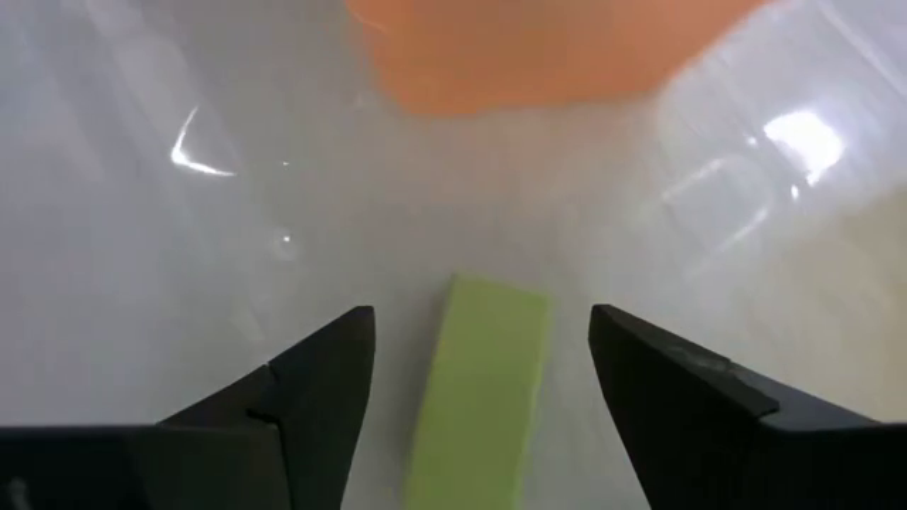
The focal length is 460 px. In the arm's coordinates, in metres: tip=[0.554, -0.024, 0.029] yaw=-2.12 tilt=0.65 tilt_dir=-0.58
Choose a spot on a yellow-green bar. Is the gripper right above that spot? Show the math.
Yellow-green bar: at (479, 383)
Where the gripper would land: (491, 338)
Offset right in the image ≈ -0.003 m
Offset up in the image ≈ -0.011 m
Image right, in the arm's axes = (cos(yaw), sin(yaw)) = (cos(-2.12), sin(-2.12)) = (-0.522, -0.853)
Image up, in the arm's axes = (-sin(yaw), cos(yaw)) = (0.853, -0.522)
Move = offset right * image right + offset up * image up = -0.003 * (-0.522, -0.853) + (-0.011) * (0.853, -0.522) = (-0.008, 0.008) m
Target = tip + move = (0.554, -0.024) + (-0.008, 0.008) = (0.546, -0.016) m
Length of the move = sqrt((-0.008)^2 + 0.008^2) = 0.011 m
Lined up (within 0.02 m)? 0.011 < 0.02, so yes
